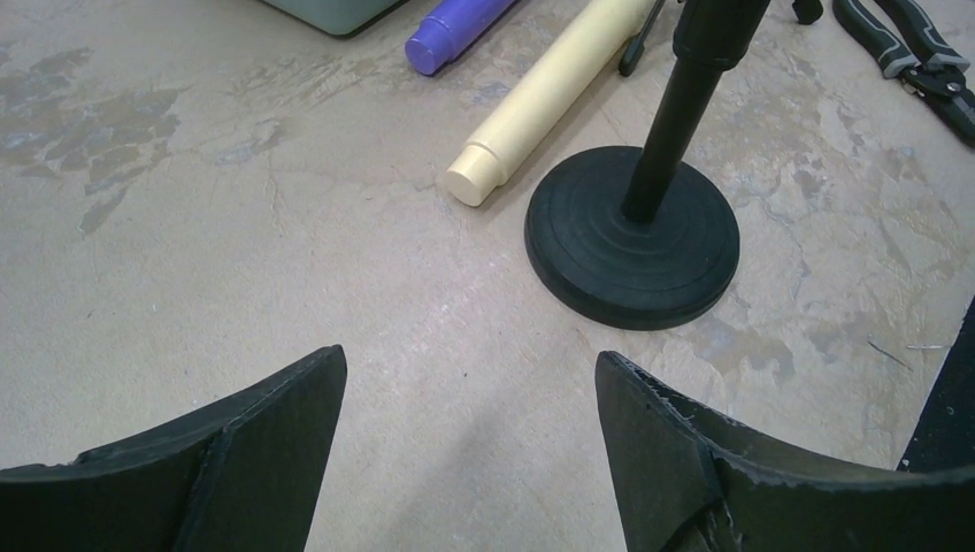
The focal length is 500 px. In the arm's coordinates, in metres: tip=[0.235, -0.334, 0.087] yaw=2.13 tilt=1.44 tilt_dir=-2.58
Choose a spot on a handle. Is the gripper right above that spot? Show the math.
Handle: pixel (882, 43)
Where the gripper would land: (476, 435)
Offset right in the picture ≈ 0.278 m
Offset up in the picture ≈ 0.266 m
Picture right, in the arm's axes = (cos(yaw), sin(yaw)) = (cos(2.13), sin(2.13)) = (-0.531, 0.848)
Picture up, in the arm's axes = (-sin(yaw), cos(yaw)) = (-0.848, -0.531)
Move = offset right × picture right + offset up × picture up = 0.278 × (-0.531, 0.848) + 0.266 × (-0.848, -0.531) = (-0.373, 0.094) m
New position = tip + move = (0.235, -0.334) + (-0.373, 0.094) = (-0.138, -0.240) m
Distance to move = √((-0.373)² + 0.094²) = 0.385 m
Lined up (within 0.02 m)? 0.385 ≥ 0.02, so no
